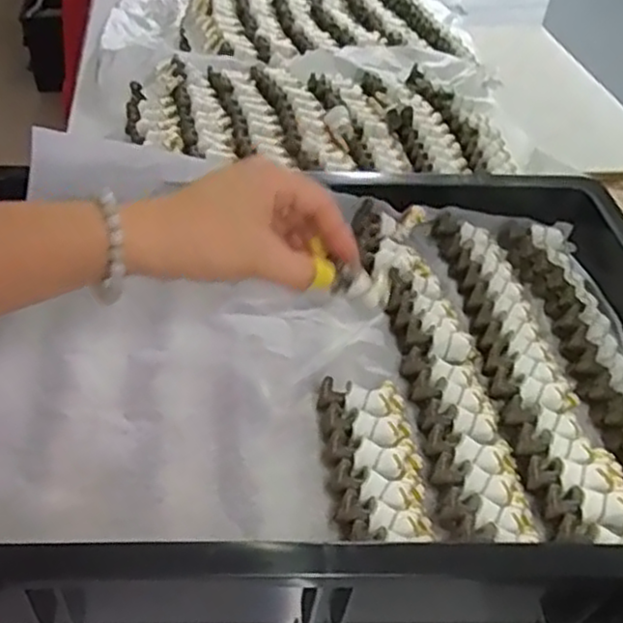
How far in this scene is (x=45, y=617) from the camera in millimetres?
332

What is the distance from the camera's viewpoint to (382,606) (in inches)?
14.20

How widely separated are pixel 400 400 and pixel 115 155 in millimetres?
254

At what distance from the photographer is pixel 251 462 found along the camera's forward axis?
1.181 feet

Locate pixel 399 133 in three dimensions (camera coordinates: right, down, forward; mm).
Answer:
(78, -162, 672)

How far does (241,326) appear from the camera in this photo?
429 millimetres

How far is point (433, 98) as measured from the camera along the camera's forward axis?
729mm

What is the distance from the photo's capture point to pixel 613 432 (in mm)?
397

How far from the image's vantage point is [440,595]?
0.367 metres

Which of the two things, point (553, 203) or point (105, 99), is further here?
point (105, 99)

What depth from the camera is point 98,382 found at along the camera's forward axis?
39.0 centimetres

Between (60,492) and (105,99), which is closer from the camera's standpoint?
(60,492)

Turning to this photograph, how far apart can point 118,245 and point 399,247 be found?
224 millimetres

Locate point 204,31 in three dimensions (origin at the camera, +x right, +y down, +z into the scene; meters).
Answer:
(-0.123, -0.311, 0.797)

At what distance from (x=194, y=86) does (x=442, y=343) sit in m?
0.421

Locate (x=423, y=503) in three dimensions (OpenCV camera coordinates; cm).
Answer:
(5.6, 9.9, 35.9)

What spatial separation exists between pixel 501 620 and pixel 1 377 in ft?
1.007

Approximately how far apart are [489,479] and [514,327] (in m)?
0.120

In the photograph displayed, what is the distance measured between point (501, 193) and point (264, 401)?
24.9cm

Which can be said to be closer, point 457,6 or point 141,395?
point 141,395

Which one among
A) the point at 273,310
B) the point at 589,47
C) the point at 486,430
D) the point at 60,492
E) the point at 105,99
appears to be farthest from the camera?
the point at 589,47

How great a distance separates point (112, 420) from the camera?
1.220 ft

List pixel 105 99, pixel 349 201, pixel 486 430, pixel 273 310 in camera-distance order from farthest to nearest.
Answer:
pixel 105 99, pixel 349 201, pixel 273 310, pixel 486 430
